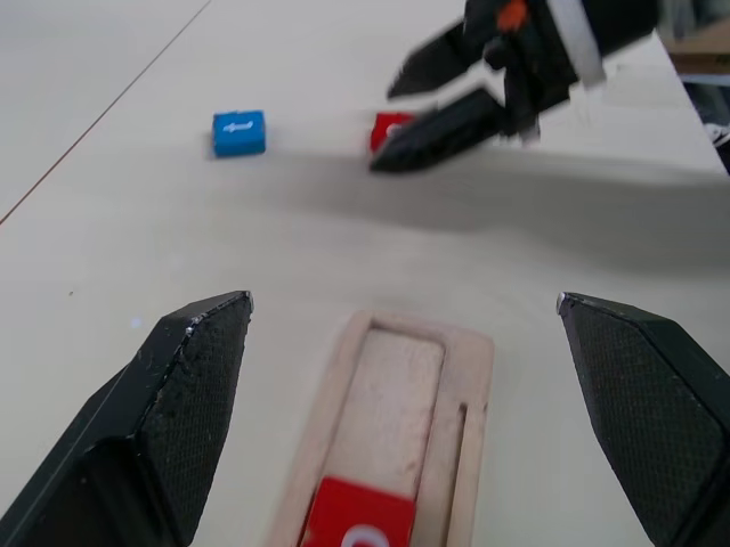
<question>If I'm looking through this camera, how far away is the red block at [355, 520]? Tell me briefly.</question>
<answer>Estimated at 13.4 cm.</answer>
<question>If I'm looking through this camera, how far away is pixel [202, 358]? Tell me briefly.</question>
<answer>Estimated at 7.5 cm.</answer>
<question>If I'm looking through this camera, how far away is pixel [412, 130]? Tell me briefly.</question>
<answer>Estimated at 21.1 cm.</answer>
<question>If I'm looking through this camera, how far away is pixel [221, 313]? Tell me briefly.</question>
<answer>Estimated at 8.4 cm.</answer>
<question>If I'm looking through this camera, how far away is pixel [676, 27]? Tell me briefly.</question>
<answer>Estimated at 18.1 cm.</answer>
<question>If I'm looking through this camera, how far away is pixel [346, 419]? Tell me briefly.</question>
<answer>Estimated at 16.0 cm.</answer>
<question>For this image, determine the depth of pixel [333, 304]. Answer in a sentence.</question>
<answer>It's about 19.2 cm away.</answer>
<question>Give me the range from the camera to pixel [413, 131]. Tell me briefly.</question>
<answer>About 21.1 cm from the camera.</answer>
